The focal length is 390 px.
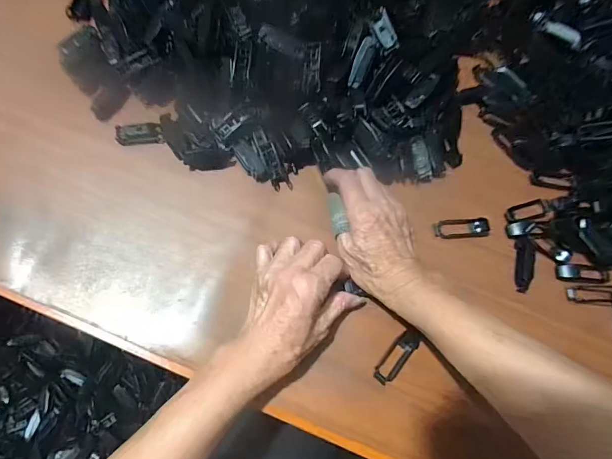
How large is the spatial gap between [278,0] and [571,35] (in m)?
0.36

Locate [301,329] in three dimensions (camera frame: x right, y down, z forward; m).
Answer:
(-0.004, 0.083, 0.319)

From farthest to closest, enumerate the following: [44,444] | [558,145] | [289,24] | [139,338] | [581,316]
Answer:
[44,444], [558,145], [581,316], [289,24], [139,338]

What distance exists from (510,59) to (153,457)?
576 millimetres

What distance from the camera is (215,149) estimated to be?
15.92 inches

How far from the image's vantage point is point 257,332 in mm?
323

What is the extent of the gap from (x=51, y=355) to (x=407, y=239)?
69.0 cm

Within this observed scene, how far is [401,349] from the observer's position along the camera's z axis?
38.2 cm

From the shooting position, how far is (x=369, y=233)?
352mm

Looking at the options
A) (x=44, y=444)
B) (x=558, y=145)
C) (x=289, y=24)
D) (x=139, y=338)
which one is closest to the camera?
(x=139, y=338)

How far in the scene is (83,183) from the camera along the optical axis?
38.0cm

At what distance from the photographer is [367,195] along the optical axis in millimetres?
366

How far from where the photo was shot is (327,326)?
344 mm

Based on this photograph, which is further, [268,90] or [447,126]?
[447,126]

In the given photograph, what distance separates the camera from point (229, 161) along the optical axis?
1.345 feet

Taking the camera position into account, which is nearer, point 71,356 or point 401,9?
point 401,9

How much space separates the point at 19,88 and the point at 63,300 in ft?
0.84

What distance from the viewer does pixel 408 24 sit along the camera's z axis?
44.2cm

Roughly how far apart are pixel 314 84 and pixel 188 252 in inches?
8.38

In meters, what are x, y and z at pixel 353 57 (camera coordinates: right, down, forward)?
(0.047, -0.175, 0.399)

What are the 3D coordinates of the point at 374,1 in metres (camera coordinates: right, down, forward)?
(0.072, -0.244, 0.424)

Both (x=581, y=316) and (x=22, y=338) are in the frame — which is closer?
(x=581, y=316)

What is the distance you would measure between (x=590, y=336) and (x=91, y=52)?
614 millimetres
